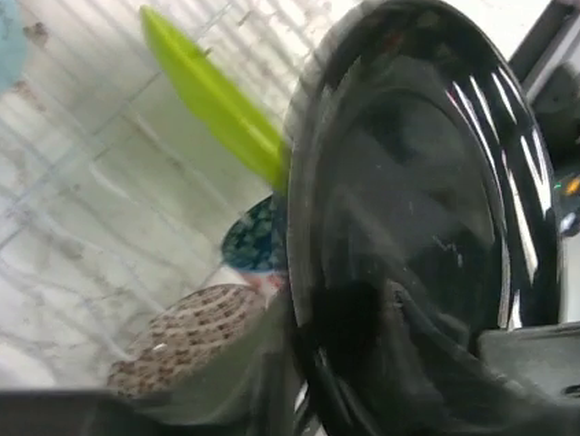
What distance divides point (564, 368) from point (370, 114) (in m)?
0.11

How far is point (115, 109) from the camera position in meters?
0.35

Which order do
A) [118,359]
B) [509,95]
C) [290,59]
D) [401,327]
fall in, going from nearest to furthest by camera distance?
1. [401,327]
2. [509,95]
3. [118,359]
4. [290,59]

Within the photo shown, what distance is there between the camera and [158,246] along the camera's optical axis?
1.174 feet

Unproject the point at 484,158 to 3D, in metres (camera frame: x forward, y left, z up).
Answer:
(0.203, -0.076, 0.023)

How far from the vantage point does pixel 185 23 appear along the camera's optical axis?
0.38 metres

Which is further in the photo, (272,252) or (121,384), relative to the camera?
(121,384)

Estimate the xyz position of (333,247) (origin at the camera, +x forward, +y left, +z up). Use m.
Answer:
(0.143, -0.012, -0.008)

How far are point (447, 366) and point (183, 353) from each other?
267mm

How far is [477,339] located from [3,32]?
24.1cm

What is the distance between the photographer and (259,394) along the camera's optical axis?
2.95 inches

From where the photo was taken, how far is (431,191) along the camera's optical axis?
0.18m

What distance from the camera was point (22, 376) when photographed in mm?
321

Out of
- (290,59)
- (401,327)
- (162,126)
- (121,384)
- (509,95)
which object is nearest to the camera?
(401,327)

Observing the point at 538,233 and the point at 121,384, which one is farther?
the point at 121,384

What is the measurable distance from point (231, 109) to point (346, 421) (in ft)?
0.52

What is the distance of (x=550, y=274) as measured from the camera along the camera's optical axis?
20.6 cm

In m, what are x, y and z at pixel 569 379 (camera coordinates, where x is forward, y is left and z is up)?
(0.180, -0.099, -0.057)

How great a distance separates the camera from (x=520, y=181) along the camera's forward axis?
0.21 m

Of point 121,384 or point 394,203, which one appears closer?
point 394,203

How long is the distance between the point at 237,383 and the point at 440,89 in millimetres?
149

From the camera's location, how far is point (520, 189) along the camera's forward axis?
207 mm

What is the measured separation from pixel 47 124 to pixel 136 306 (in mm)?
122
